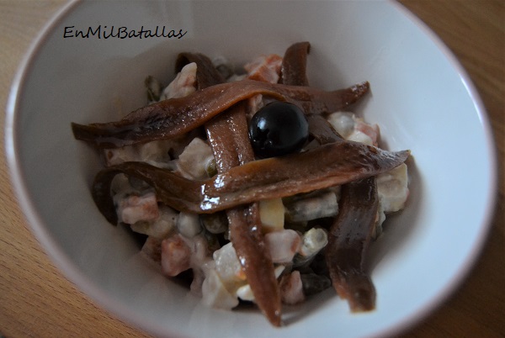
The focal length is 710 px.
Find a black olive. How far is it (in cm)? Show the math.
Location: (278, 129)
Endpoints: (251, 143), (305, 117)
Apparent size = √((305 − 251)² + (143 − 117)²) = 60 px
Real size ≈ 1.8 cm
Depth = focal length × real size / apparent size = 710 × 1.8 / 60 = 21.3 cm
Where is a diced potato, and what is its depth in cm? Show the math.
Location: (393, 188)
Endpoints: (389, 212), (401, 163)
Apparent size = √((401 − 389)² + (212 − 163)²) = 50 px
Real size ≈ 1.6 cm
Depth = focal length × real size / apparent size = 710 × 1.6 / 50 = 22.7 cm
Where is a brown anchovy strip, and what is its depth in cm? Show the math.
Location: (253, 179)
Endpoints: (94, 197), (407, 156)
Apparent size = √((407 − 94)² + (197 − 156)²) = 316 px
Real size ≈ 9.3 cm
Depth = focal length × real size / apparent size = 710 × 9.3 / 316 = 20.9 cm
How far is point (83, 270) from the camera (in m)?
0.188
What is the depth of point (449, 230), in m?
0.206
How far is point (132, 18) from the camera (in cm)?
23.6
